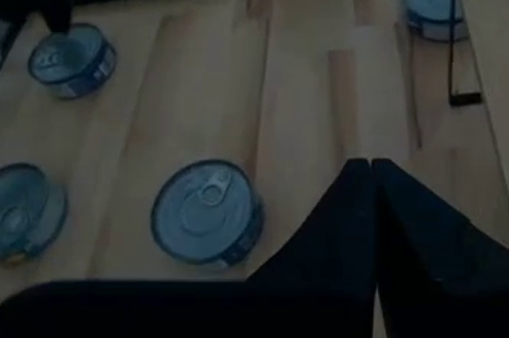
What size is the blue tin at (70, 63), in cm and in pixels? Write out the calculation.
Actual size ≈ 7.9 cm
Opposite edges: (47, 87), (101, 33)
Apparent size = sqrt((101 - 47)^2 + (87 - 33)^2) = 76 px
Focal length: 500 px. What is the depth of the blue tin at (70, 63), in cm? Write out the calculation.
Depth = focal length * actual size / apparent size = 500 * 7.9 / 76 = 52.0 cm
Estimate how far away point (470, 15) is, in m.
0.306
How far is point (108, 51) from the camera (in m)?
0.544
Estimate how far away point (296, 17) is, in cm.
54.8
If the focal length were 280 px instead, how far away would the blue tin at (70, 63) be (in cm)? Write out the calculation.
Depth = focal length * actual size / apparent size = 280 * 7.9 / 76 = 29.1 cm
